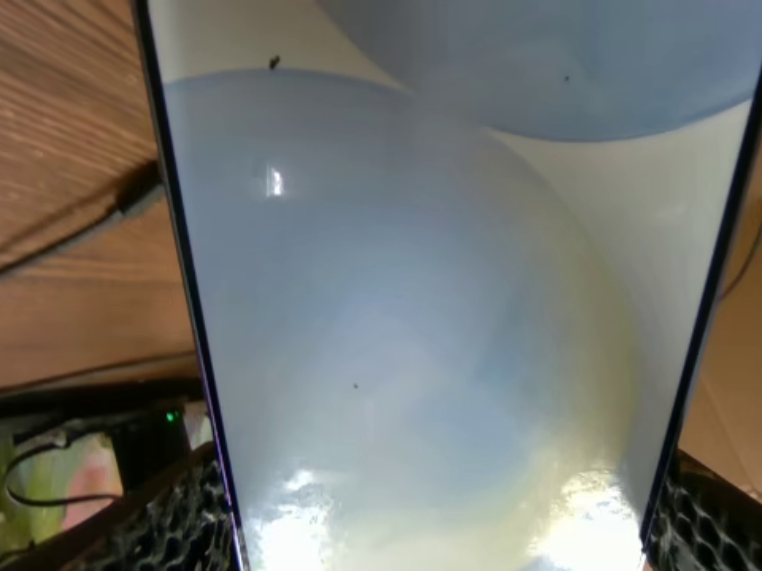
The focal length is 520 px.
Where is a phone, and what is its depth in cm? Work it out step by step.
Pixel: (457, 165)
Edges: (186, 285), (718, 285)
Size in pixels = 718 - 186 = 532 px
Real size ~ 7.5 cm
Depth = focal length * real size / size in pixels = 520 * 7.5 / 532 = 7.3 cm
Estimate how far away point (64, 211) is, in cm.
19.7
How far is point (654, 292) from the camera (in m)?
0.073
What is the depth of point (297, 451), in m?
0.083
